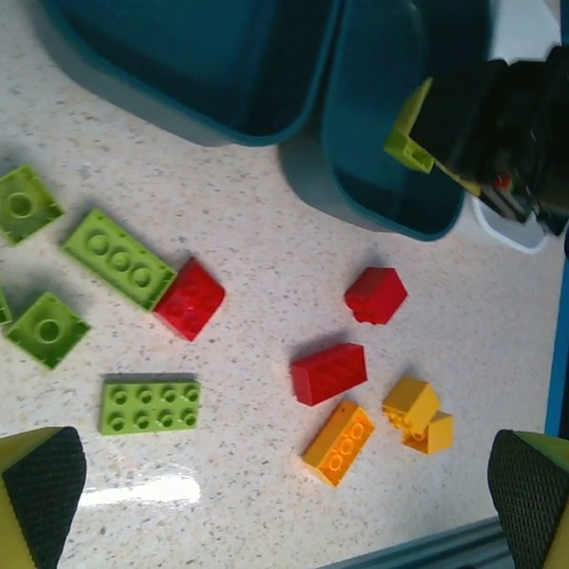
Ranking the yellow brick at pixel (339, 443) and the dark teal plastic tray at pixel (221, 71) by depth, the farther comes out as the yellow brick.
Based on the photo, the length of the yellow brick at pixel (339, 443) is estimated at 6.6 cm.
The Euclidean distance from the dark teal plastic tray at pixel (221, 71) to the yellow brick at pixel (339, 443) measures 29.9 cm.
